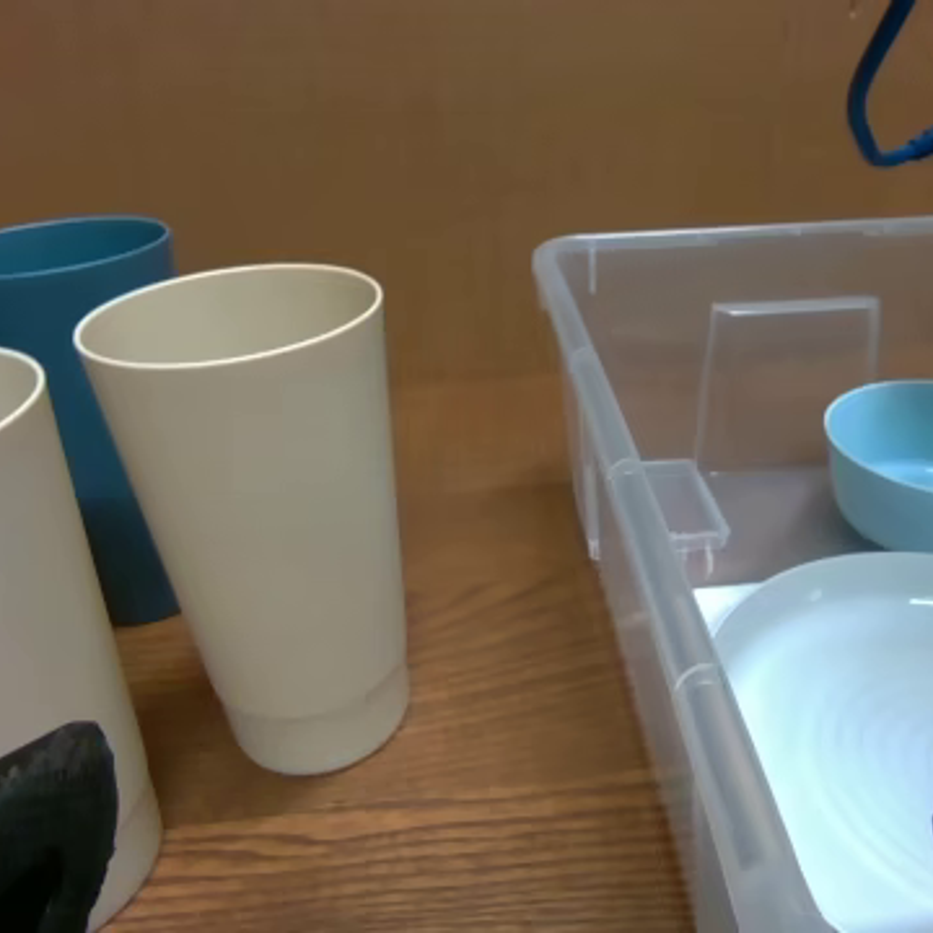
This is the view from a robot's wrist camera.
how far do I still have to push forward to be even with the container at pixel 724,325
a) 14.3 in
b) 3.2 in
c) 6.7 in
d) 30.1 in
a
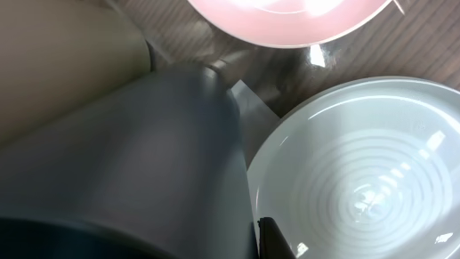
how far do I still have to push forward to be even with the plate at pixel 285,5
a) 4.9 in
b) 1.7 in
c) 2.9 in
a
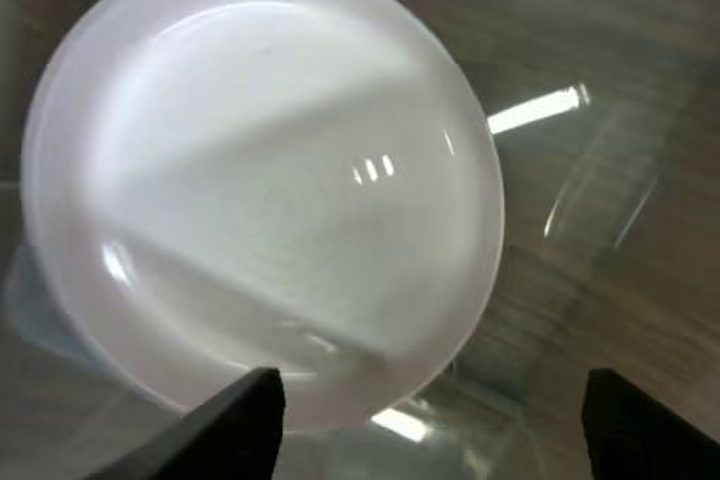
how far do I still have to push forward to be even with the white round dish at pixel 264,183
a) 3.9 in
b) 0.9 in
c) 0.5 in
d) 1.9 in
a
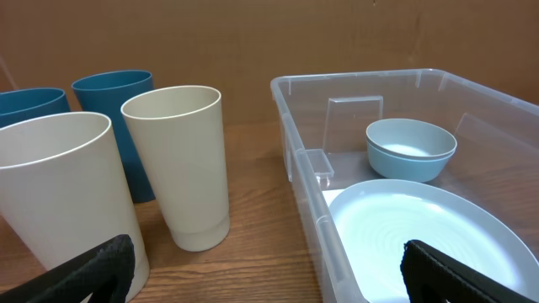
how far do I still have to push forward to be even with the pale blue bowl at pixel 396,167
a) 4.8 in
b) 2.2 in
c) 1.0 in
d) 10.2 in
d
